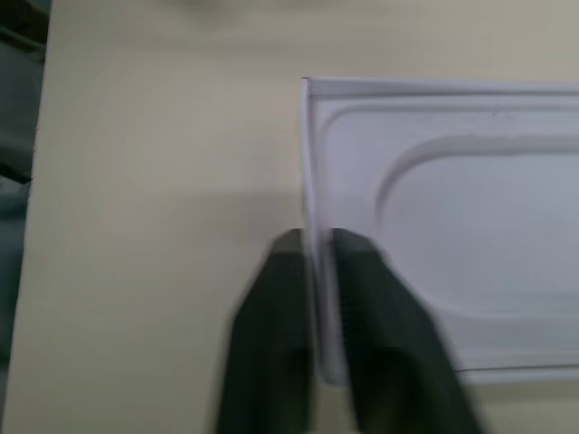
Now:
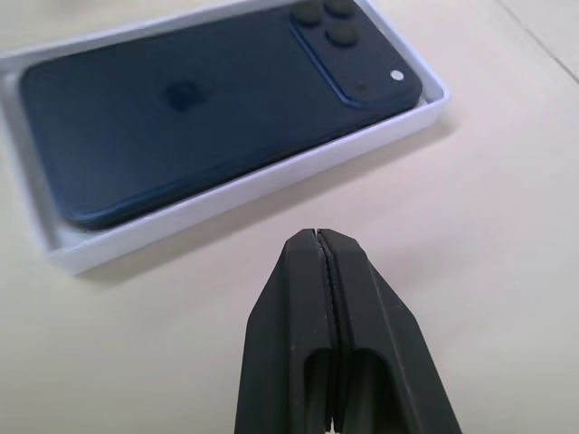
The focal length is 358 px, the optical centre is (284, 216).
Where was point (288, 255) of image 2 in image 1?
on the gripper
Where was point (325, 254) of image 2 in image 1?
on the gripper
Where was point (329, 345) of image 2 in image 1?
on the gripper
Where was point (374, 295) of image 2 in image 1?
on the gripper
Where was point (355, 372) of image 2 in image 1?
on the gripper
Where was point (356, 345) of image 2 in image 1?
on the gripper
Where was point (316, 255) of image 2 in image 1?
on the gripper
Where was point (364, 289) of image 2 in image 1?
on the gripper
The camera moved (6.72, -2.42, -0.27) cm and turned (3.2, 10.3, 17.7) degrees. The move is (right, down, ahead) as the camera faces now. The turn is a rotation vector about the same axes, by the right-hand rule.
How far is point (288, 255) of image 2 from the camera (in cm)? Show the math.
In image 1: it moves with the camera, so can't triangulate
Estimated depth ≈ 7.7 cm
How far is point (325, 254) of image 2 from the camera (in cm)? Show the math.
In image 1: it moves with the camera, so can't triangulate
Estimated depth ≈ 7.8 cm
